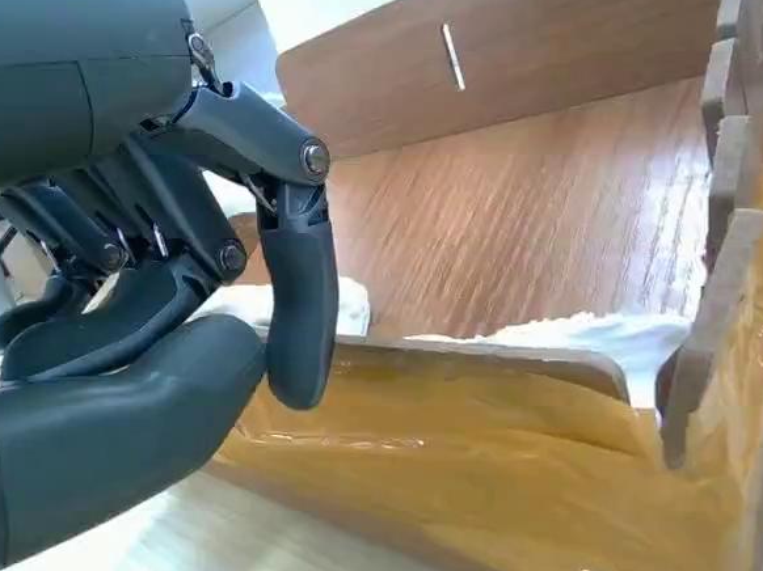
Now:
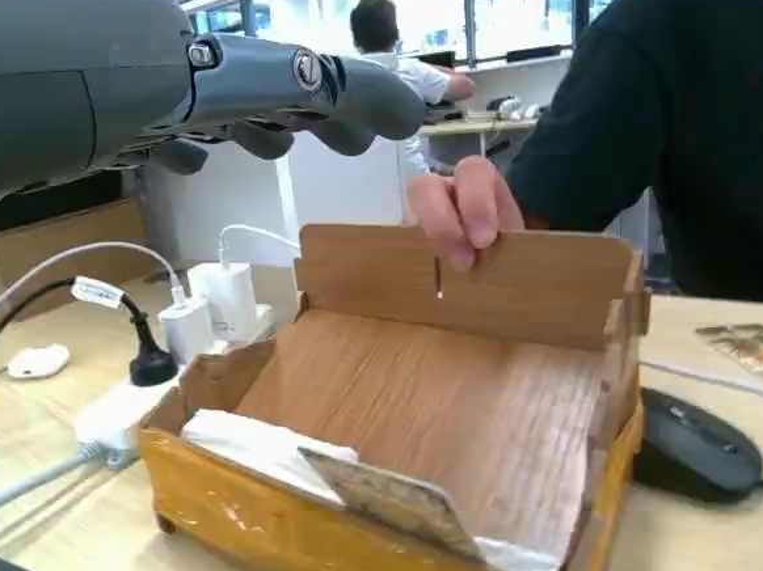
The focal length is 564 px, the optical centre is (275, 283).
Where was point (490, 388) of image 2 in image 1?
[550, 171]
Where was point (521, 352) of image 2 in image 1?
[591, 116]
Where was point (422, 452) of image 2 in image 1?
[456, 273]
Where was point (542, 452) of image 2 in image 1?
[638, 223]
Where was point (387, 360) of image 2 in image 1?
[405, 188]
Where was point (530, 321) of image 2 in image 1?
[593, 67]
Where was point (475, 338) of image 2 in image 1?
[520, 126]
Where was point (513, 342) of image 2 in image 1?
[576, 108]
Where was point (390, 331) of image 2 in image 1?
[406, 158]
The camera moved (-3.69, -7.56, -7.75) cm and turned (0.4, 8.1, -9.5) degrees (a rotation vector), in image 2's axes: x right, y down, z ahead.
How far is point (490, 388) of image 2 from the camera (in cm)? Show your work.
Same point in image 1: (550, 171)
Lens distortion: small
Corrected for the turn = (550, 171) rotated by (-0.4, -8.1, 9.5) degrees = (470, 219)
Disparity in y = 219 - 388 = -169 px
Pixels from centre = 219 - 283 = -64 px
Depth = (focal length * move down - pixels from centre * move ahead) / disparity = (564 * (-7.56) - (-64) * (-7.75)) / (-169) = (-4263.84 - 496) / (-169) = -4759.84 / (-169) = 28.2 cm
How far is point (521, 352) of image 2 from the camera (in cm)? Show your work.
Same point in image 1: (591, 116)
Lens distortion: small
Corrected for the turn = (591, 116) rotated by (-0.4, -8.1, 9.5) degrees = (514, 176)
Disparity in y = 176 - 352 = -176 px
Pixels from centre = 176 - 283 = -107 px
Depth = (focal length * move down - pixels from centre * move ahead) / disparity = (564 * (-7.56) - (-107) * (-7.75)) / (-176) = (-4263.84 - 829.25) / (-176) = -5093.09 / (-176) = 28.9 cm
